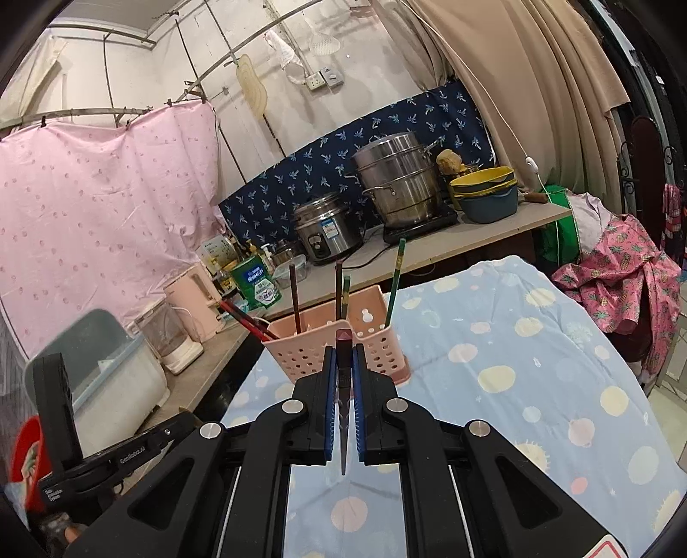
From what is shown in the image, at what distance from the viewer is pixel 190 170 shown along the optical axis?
1.09 metres

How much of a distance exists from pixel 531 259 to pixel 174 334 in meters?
1.29

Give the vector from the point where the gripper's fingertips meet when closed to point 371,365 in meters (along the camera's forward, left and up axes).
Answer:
(0.246, -0.037, -0.075)

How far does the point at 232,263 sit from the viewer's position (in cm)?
127.4

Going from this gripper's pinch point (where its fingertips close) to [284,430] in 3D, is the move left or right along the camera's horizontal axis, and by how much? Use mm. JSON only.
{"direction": "left", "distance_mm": 19}

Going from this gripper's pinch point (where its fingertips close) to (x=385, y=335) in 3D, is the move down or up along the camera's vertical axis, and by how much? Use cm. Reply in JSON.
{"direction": "down", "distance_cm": 2.7}

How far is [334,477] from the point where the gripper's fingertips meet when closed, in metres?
0.25

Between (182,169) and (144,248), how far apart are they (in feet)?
1.59

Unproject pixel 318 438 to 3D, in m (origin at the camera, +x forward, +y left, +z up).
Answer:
(0.068, 0.008, -0.043)

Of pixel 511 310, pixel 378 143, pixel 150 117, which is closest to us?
pixel 511 310

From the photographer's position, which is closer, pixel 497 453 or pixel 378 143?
pixel 497 453

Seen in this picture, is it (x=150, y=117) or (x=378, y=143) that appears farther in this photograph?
(x=150, y=117)

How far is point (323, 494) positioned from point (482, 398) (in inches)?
9.26

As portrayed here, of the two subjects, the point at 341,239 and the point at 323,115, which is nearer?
the point at 341,239

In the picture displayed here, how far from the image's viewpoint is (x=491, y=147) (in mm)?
899

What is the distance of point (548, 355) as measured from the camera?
28.3 cm

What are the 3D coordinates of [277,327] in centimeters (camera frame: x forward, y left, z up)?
(41.5, 10.9, -6.2)

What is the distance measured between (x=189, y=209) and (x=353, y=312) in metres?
1.14

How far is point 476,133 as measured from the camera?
90.2 centimetres

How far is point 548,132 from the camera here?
0.76 meters

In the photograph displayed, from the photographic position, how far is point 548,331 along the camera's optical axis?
319 mm

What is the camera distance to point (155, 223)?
3.005ft

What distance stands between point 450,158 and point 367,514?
1.06 metres

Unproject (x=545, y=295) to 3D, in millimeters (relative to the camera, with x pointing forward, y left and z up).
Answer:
(386, -365, -13)

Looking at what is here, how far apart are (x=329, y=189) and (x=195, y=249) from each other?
74.1 centimetres

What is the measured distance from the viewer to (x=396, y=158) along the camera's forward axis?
2.593 feet

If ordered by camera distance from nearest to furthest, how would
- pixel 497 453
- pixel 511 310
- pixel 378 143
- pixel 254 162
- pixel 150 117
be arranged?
pixel 497 453 < pixel 511 310 < pixel 378 143 < pixel 150 117 < pixel 254 162
